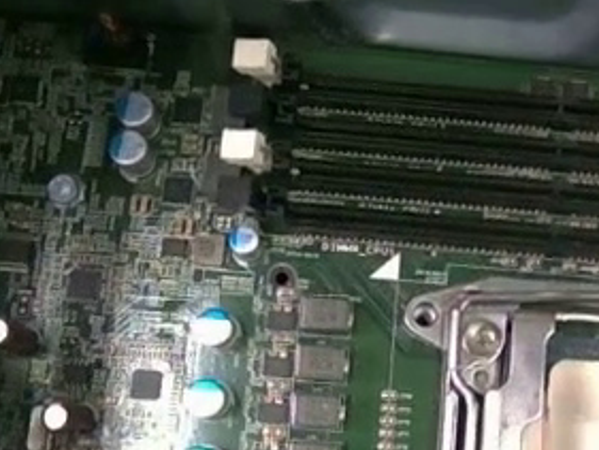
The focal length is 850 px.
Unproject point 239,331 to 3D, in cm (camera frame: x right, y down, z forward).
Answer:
(-1.3, 2.4, 19.0)

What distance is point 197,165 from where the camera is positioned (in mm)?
203

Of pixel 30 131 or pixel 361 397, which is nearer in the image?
pixel 361 397

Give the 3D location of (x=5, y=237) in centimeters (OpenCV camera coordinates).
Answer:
(-6.5, 0.4, 20.1)

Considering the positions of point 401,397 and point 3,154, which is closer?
point 401,397

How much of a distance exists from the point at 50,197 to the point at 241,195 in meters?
0.05

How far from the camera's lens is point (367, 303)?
19.0cm

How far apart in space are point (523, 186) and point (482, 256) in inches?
0.73

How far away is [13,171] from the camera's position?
8.12 inches

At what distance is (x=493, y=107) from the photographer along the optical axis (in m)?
0.20

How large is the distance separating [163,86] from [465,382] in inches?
3.89

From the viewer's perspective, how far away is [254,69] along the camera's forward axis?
189 millimetres

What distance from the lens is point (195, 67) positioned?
210 millimetres

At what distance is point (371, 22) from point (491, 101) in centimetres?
3.4

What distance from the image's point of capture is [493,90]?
0.20 m

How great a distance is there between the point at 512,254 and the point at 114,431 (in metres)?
0.10

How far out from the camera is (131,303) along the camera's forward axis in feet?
0.64

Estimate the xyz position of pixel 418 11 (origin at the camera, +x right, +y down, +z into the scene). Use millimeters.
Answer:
(28, -49, 200)

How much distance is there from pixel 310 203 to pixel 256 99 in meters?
0.03

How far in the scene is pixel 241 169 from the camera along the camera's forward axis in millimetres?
190
